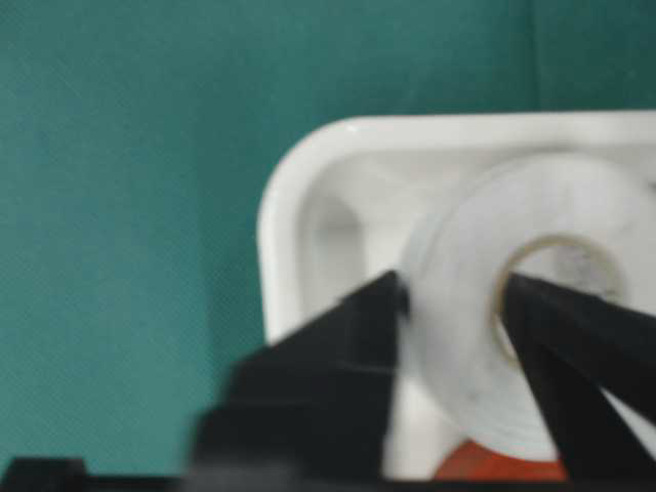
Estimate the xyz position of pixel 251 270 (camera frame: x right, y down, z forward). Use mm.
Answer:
(-24, 4, 217)

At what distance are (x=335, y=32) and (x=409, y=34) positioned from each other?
2.7cm

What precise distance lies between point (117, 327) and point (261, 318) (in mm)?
45

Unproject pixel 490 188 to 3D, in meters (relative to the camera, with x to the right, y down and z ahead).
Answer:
(0.039, -0.016, 0.155)

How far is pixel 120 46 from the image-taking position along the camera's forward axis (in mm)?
207

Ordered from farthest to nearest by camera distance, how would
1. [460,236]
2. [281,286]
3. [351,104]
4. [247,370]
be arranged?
[351,104] → [281,286] → [460,236] → [247,370]

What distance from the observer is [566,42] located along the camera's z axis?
0.247m

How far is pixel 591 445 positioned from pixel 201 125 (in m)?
0.147

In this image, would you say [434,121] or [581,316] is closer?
[581,316]

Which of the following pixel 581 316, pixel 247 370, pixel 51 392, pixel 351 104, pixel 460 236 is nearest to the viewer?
pixel 247 370

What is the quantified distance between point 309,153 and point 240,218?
0.048m

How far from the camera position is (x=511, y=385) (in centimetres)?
15.8

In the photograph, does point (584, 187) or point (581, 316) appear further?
point (584, 187)

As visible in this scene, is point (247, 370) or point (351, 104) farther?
point (351, 104)

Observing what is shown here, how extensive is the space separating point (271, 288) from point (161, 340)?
52 mm

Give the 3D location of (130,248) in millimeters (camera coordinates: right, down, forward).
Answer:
(-60, -2, 207)

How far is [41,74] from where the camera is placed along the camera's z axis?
7.91 inches

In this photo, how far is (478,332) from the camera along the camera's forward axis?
6.15 inches

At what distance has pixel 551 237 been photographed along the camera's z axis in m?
0.157

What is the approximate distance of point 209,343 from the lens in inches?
8.38

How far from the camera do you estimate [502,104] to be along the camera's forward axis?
23.9cm

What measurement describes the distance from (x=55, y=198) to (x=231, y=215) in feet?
0.174

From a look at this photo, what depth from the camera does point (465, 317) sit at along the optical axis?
0.156 meters
